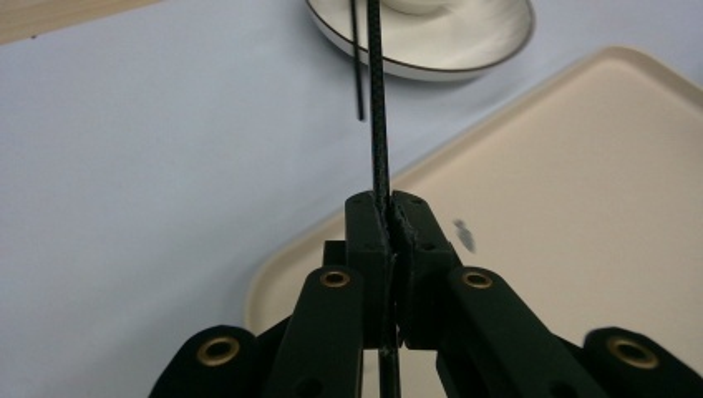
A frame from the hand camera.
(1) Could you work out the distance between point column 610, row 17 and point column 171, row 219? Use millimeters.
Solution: 433 millimetres
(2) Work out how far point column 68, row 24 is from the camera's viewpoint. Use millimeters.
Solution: 260 millimetres
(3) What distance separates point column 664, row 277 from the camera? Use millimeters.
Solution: 212 millimetres
